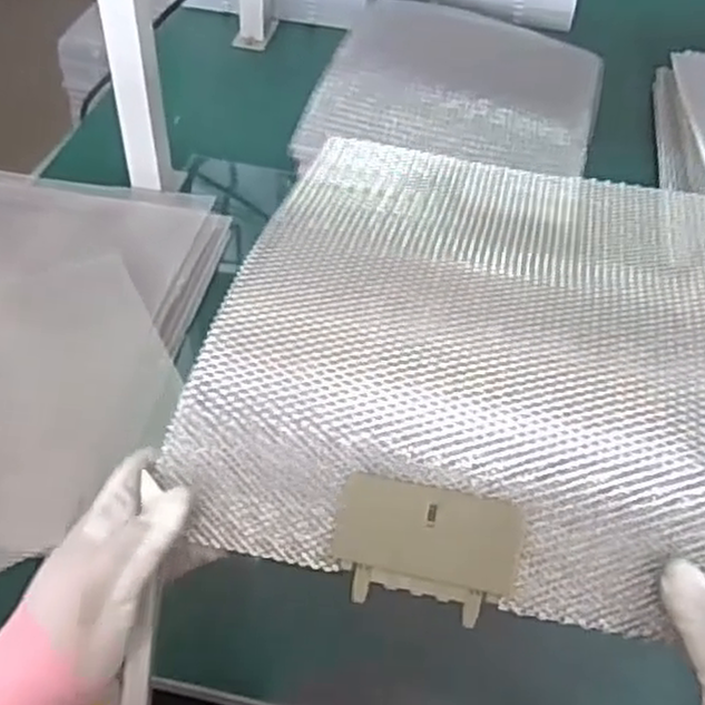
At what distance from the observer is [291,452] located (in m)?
0.41

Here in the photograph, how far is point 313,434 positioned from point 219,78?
0.75 metres

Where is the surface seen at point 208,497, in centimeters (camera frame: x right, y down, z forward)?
(-7.0, 7.0, 41.0)

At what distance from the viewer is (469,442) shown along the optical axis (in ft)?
1.33

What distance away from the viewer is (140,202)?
0.77m

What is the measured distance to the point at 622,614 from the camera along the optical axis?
38.0 centimetres

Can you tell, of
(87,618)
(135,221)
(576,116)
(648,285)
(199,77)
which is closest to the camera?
(87,618)

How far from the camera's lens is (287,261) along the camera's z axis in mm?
478

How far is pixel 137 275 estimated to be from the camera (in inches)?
27.11

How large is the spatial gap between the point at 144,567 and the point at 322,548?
0.267 feet

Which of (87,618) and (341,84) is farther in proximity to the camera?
(341,84)

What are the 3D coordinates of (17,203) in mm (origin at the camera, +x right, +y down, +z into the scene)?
(-303, -135, 761)

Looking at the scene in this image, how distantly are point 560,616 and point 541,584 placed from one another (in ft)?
0.06

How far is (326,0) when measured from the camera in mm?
999

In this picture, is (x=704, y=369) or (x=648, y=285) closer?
(x=704, y=369)

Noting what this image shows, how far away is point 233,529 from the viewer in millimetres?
406

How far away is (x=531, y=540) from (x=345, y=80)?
60.4 centimetres

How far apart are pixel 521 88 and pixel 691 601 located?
0.65 meters

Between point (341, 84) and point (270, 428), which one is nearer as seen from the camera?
point (270, 428)

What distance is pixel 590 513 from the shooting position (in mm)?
386

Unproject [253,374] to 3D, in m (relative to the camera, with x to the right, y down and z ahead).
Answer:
(-0.051, 0.011, 0.429)

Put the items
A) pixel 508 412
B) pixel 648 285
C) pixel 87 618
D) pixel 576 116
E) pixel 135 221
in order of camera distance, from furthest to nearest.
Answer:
pixel 576 116 > pixel 135 221 > pixel 648 285 > pixel 508 412 > pixel 87 618

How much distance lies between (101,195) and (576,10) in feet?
2.10
